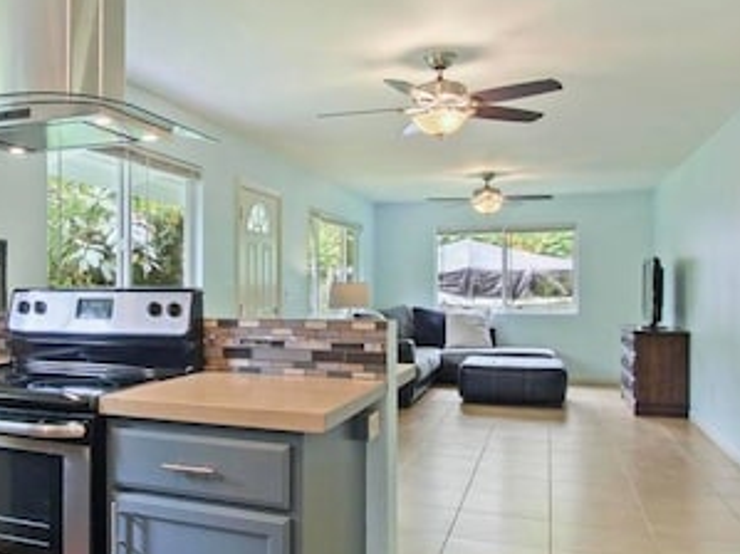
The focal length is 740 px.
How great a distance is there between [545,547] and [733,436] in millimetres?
2819

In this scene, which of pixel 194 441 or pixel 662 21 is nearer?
pixel 194 441

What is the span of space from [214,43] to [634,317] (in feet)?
26.0

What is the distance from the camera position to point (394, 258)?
36.2 ft

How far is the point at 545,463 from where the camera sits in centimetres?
532

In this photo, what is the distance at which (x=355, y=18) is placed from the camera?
3.45 meters

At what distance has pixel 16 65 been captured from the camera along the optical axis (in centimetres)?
212

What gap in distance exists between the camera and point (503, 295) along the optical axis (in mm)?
10654

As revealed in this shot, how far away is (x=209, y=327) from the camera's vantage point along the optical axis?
7.83 feet

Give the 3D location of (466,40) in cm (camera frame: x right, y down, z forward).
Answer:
(44, -118, 390)

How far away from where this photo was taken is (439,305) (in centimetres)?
1084

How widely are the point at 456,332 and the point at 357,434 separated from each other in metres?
7.85

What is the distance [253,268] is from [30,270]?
10.3 ft

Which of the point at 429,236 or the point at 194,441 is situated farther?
the point at 429,236

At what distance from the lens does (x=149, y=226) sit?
175 inches

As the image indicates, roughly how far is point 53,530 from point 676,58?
3.94 metres

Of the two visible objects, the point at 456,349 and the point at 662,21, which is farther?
the point at 456,349

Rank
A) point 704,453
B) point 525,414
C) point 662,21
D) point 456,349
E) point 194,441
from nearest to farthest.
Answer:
point 194,441, point 662,21, point 704,453, point 525,414, point 456,349

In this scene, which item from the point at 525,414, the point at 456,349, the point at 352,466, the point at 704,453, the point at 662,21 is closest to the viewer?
the point at 352,466

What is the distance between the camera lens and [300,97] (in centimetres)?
481

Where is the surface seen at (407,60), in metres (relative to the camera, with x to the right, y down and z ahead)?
(0.17, -1.17, 4.16)

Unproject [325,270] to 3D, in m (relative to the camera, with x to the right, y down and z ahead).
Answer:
(-0.56, -0.07, 8.73)

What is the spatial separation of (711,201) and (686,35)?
3035 millimetres
